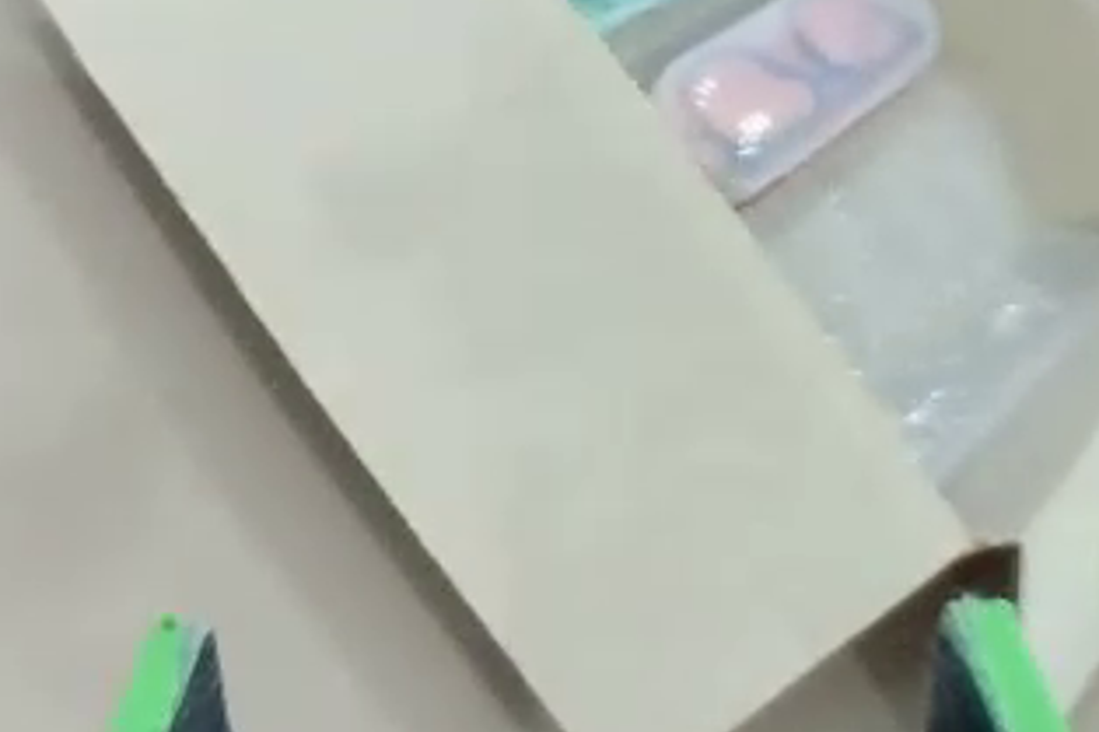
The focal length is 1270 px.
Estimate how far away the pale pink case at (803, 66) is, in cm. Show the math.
Physical size ≈ 6.6 cm
Edge pixels: (760, 5), (849, 130)
Size in pixels = sqrt((849 - 760)^2 + (130 - 5)^2) = 153 px
Distance from the camera = focal length * physical size / size in pixels = 1270 * 6.6 / 153 = 54.8 cm
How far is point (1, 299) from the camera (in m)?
0.365
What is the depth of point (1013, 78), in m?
0.549
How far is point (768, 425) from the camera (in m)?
0.359
